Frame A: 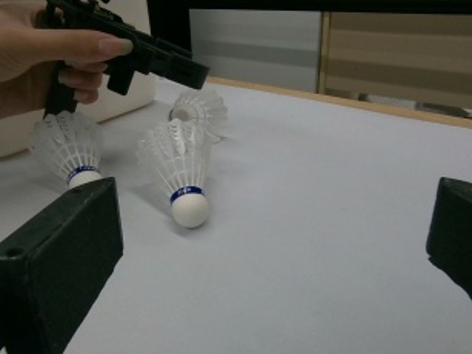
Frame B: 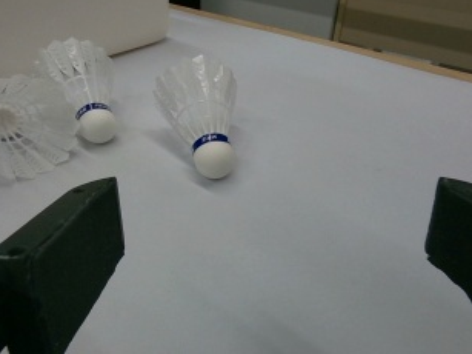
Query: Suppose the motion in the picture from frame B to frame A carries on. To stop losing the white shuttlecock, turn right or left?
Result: left
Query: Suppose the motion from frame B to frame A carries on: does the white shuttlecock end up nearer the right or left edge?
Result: left
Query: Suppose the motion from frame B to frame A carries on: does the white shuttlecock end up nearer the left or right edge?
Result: left
